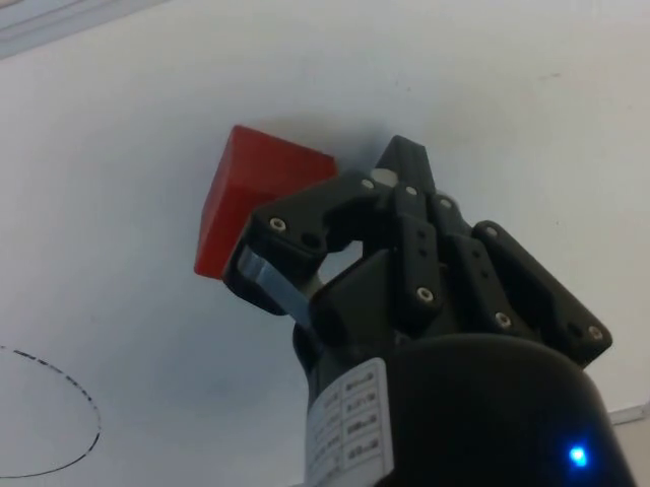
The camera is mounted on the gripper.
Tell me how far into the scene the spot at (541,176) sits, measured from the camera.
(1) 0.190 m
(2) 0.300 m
2
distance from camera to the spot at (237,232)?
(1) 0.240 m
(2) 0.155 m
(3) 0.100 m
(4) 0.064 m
1
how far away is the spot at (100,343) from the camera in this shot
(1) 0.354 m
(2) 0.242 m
1
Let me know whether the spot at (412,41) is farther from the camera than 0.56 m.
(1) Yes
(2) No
2
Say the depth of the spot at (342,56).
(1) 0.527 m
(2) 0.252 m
2
